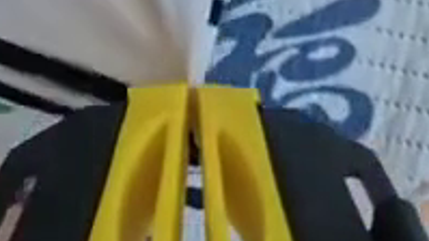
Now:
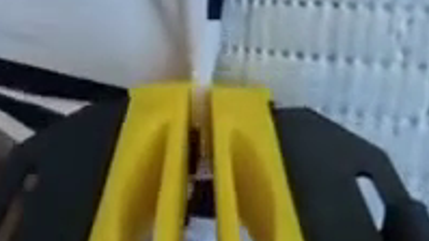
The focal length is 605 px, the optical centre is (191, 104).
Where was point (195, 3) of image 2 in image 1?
moved
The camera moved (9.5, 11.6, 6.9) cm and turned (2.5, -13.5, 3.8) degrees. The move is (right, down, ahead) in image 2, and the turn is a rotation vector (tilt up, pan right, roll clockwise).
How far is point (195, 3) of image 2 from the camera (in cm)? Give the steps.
Same point in image 1: it moved, so can't triangulate
Depth by eye ≈ 15.9 cm
